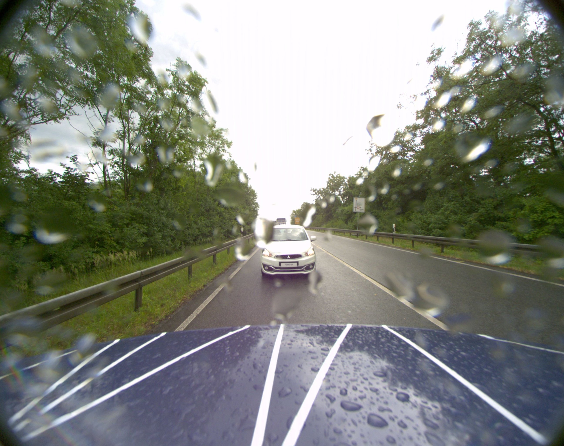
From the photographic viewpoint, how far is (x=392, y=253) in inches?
394

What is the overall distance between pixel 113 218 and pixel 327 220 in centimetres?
4624

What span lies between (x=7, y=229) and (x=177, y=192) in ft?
25.1

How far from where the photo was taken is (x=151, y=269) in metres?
7.71

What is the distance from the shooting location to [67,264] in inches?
200

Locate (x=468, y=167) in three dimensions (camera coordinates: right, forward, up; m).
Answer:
(12.37, 13.21, 3.82)

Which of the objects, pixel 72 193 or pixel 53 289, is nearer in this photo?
pixel 53 289

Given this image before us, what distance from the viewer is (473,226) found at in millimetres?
9647

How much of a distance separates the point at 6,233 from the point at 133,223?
3.83 metres

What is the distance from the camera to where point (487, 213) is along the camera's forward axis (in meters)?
9.71

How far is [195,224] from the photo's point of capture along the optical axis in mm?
14367

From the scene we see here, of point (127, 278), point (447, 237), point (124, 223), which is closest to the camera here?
point (127, 278)

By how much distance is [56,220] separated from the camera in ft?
17.9

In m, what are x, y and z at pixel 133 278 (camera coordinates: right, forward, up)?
(-4.93, 6.51, -1.76)

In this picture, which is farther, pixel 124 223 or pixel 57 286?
pixel 124 223

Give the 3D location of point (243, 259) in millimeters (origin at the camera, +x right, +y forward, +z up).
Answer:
(-1934, 9590, -1666)

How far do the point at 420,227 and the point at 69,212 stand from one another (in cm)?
1757

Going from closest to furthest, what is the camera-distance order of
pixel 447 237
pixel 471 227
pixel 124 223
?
pixel 124 223
pixel 471 227
pixel 447 237

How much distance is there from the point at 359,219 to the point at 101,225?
2401 centimetres

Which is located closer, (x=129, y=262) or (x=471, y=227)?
(x=129, y=262)

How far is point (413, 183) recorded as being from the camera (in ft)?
59.7

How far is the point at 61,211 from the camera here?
5.76 m

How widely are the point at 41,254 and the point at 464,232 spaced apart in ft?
52.5
